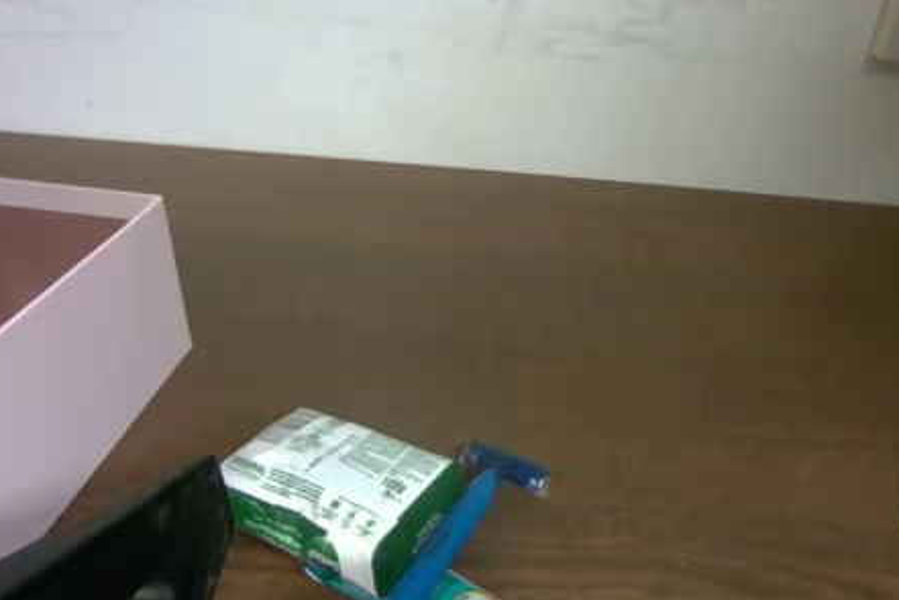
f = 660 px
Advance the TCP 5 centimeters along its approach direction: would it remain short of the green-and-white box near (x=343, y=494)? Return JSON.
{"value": true}
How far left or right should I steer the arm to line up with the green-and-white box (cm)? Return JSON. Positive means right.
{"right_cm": -7.6}
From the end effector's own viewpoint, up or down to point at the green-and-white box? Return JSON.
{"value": "down"}
